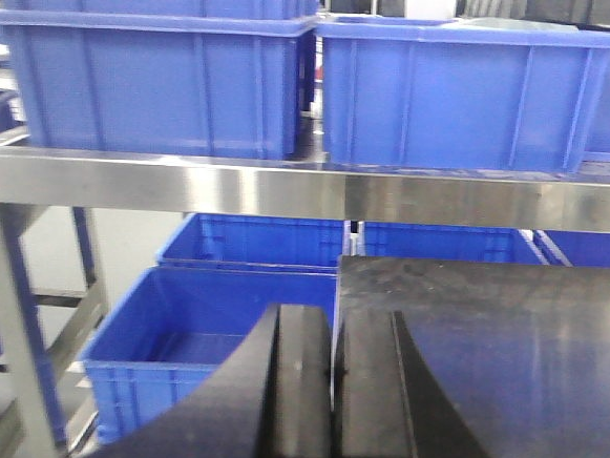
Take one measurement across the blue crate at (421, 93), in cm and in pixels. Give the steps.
Actual size ≈ 32.2 cm
Opposite edges: (323, 88), (596, 104)
Size in the image = √((596 − 323)² + (104 − 88)²) = 273 px
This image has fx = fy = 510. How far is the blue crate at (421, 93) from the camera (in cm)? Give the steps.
Distance from the camera = focal length × actual size / size in the image = 510 × 32.2 / 273 = 60.2 cm
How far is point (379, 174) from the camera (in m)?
0.58
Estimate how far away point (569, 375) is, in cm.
42.9
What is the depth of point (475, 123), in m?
0.62
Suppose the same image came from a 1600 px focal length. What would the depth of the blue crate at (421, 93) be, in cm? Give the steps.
Distance from the camera = focal length × actual size / size in the image = 1600 × 32.2 / 273 = 188.7 cm
